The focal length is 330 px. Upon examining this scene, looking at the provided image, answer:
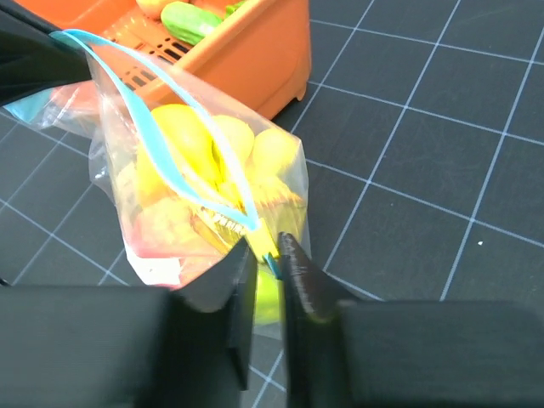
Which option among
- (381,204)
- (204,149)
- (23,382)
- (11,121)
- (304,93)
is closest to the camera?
(23,382)

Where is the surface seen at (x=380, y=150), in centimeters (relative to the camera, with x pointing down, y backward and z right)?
(-5.9, -36.7, 11.8)

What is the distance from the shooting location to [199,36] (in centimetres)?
43.0

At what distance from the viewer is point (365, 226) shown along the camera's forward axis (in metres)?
0.333

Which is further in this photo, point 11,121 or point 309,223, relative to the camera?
point 11,121

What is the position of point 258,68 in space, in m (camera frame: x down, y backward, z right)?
(-0.125, -0.308, -0.013)

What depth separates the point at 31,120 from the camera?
212 mm

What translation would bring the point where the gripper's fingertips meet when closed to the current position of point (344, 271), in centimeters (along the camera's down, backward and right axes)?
(4.7, -16.9, 7.1)

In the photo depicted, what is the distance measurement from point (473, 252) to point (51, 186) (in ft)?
1.658

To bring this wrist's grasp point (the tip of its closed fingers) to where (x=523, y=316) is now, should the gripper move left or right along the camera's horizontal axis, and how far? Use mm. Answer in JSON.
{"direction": "right", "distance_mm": 28}

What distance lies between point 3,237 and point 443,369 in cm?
53.3

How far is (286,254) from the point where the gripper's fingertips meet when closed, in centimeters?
3.3

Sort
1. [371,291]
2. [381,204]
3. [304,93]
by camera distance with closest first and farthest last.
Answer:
[371,291] → [381,204] → [304,93]

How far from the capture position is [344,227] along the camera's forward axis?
337 millimetres

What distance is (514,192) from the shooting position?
317 mm

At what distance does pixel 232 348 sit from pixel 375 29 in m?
0.486

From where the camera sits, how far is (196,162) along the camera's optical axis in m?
0.189

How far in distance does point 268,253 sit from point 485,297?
0.839 feet

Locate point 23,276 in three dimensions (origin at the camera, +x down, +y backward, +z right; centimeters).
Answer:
(8.6, -39.0, -29.6)

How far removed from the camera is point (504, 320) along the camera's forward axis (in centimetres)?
3.3

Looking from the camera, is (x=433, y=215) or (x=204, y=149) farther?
(x=433, y=215)

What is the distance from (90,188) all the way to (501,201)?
1.538 feet

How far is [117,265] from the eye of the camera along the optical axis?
37.0cm

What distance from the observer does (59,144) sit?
1.557 ft

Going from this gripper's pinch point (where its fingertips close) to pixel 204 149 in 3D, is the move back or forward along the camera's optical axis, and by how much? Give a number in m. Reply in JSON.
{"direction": "forward", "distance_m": 0.045}

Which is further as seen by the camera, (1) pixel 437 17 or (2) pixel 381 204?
(1) pixel 437 17

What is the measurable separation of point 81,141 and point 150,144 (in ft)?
1.251
